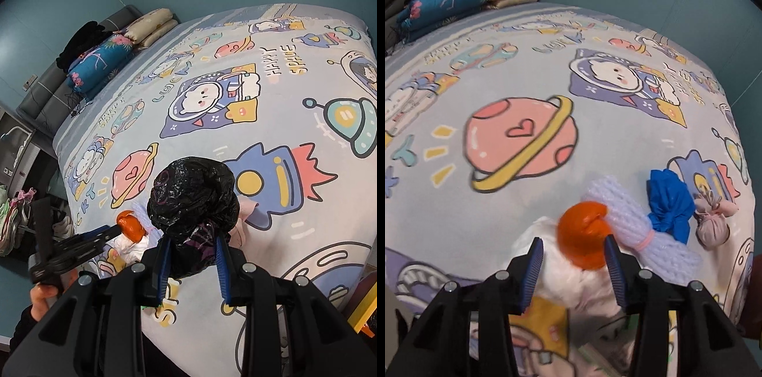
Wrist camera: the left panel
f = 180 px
The camera is separated from the crumpled black plastic bag at (192, 197) by 11.5 centimetres.
The true width of the crumpled black plastic bag at (192, 197) is 6.5 centimetres.
